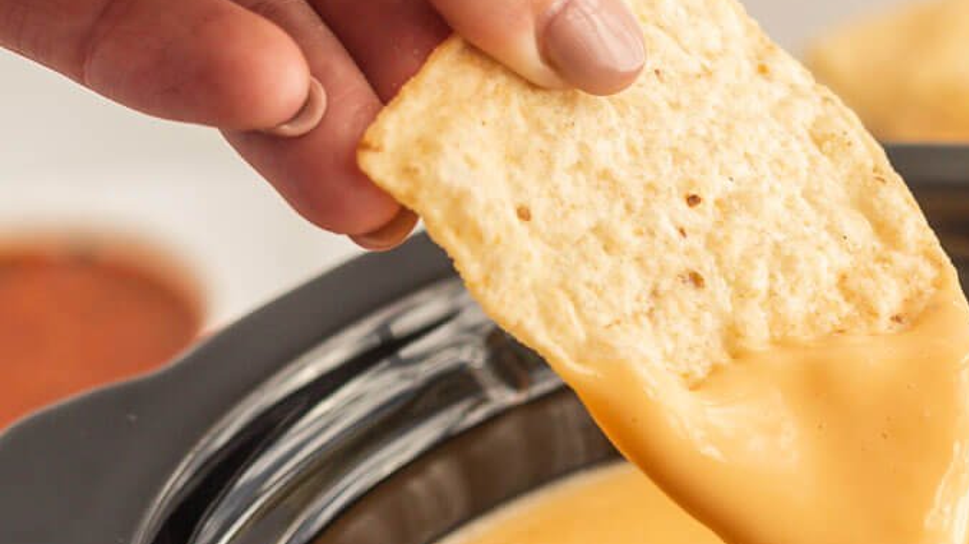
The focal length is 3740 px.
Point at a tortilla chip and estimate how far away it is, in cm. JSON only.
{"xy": [661, 177], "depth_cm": 38.8}
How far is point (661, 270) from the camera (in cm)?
38.5
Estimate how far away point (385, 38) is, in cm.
41.8
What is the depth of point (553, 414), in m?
0.449
